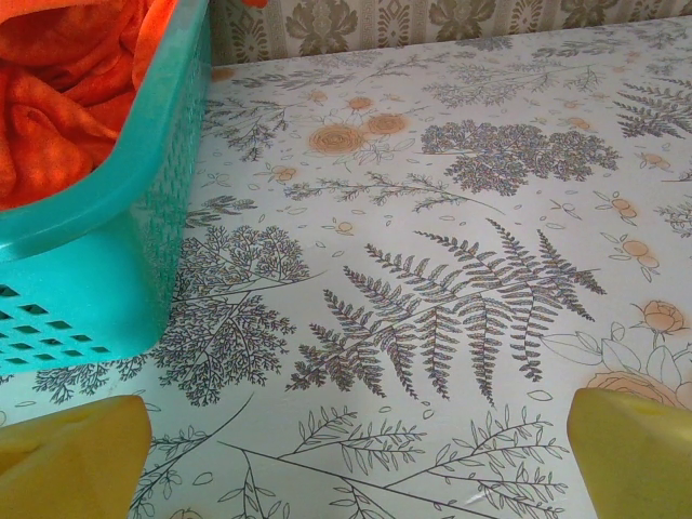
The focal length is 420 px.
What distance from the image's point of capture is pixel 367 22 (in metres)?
0.406

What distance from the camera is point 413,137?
302 millimetres

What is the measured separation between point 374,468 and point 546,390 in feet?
0.252

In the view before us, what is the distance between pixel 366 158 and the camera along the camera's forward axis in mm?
285

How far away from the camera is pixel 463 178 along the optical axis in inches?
10.52

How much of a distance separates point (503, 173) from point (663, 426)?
0.220 metres

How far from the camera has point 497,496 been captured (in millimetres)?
145

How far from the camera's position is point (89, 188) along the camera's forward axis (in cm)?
9.6

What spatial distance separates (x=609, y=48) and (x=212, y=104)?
0.376 m

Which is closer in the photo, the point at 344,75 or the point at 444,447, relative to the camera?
the point at 444,447

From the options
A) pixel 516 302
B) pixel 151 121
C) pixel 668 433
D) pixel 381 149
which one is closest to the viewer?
pixel 668 433

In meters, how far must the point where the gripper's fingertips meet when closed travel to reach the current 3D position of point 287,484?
0.076

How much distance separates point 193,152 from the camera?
26.8 centimetres

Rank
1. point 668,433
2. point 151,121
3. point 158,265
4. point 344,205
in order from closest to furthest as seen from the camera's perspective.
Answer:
point 668,433 < point 151,121 < point 158,265 < point 344,205

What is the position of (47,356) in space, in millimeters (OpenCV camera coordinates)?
(-122, 39, 168)

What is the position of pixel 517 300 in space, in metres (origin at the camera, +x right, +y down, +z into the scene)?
(0.081, 0.019, 0.202)

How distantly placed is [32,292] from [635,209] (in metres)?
0.288

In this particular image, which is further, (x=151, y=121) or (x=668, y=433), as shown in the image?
(x=151, y=121)

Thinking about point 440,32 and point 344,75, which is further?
point 440,32

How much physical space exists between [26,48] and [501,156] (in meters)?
0.296

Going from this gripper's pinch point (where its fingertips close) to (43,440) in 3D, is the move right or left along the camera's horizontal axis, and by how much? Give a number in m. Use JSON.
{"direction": "left", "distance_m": 0.055}

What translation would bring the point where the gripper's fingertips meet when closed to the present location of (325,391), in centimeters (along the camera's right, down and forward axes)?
(-1.2, 2.0, 7.9)

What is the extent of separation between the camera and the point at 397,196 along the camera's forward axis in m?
0.257

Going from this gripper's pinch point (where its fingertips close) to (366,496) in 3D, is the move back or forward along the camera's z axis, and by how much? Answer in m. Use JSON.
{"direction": "forward", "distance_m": 0.052}

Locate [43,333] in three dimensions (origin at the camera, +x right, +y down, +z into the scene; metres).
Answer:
(-0.106, 0.025, 0.144)

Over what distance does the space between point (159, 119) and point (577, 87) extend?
0.352 m

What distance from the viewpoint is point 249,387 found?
17.5 cm
